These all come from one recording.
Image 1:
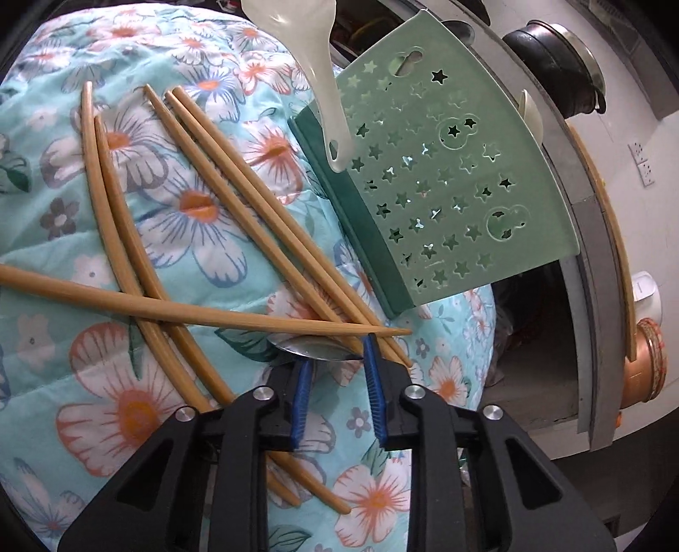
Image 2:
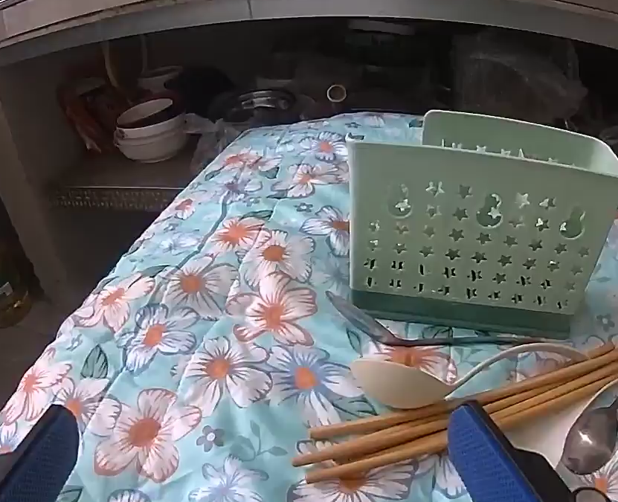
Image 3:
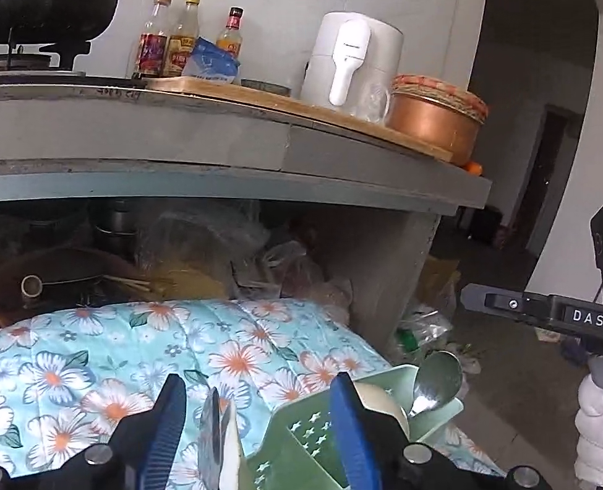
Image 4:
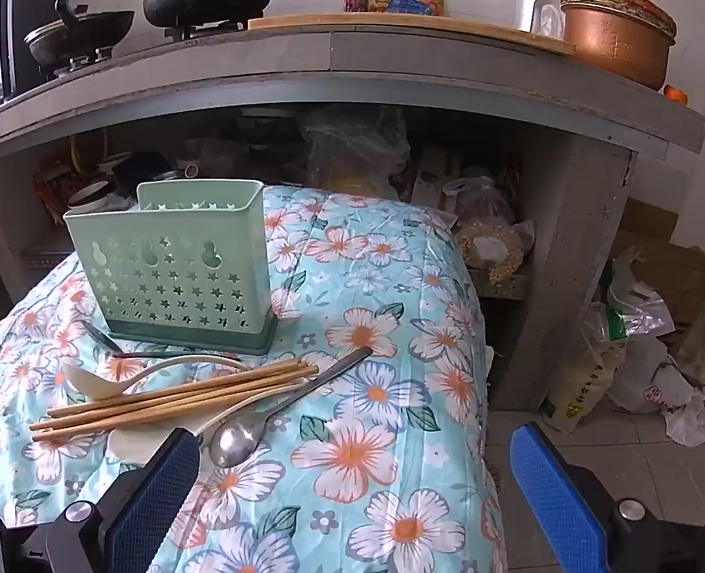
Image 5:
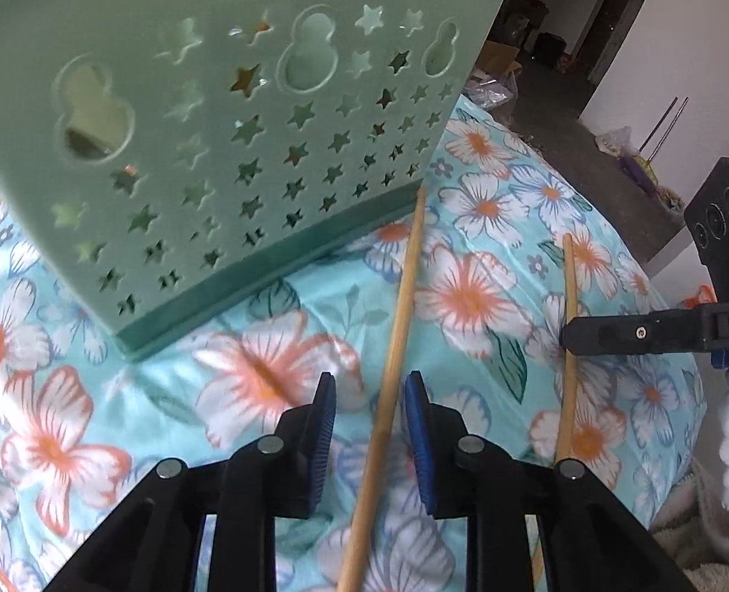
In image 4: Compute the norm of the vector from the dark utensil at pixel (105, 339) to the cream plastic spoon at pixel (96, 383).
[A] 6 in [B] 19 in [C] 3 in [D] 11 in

[C] 3 in

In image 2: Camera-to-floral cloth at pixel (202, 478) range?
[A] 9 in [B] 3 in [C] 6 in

[A] 9 in

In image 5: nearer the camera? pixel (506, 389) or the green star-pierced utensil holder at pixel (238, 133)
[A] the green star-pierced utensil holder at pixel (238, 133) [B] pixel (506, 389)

[A] the green star-pierced utensil holder at pixel (238, 133)

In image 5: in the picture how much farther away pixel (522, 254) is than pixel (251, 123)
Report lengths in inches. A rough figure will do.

4 in

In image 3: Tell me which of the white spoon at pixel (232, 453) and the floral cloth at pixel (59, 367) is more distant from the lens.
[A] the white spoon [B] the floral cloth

[B] the floral cloth

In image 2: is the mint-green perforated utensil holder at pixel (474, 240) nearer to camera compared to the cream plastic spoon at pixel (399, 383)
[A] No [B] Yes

[A] No

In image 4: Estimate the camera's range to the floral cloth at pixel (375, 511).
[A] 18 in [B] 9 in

[B] 9 in

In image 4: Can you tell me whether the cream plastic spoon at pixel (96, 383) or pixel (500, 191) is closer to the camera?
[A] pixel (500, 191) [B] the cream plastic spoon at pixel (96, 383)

[B] the cream plastic spoon at pixel (96, 383)

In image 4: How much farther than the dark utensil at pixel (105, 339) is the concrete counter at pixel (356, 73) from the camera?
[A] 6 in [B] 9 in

[A] 6 in

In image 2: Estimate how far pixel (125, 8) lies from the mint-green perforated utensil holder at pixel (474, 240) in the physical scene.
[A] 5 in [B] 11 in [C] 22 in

[C] 22 in

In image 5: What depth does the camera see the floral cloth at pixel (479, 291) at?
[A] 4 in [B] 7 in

[B] 7 in

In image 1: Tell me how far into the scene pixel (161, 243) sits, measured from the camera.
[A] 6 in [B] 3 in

[B] 3 in

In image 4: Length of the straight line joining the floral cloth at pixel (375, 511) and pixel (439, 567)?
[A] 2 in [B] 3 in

[A] 2 in

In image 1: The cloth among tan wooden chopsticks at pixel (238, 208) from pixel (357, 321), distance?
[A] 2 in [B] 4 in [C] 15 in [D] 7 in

[B] 4 in

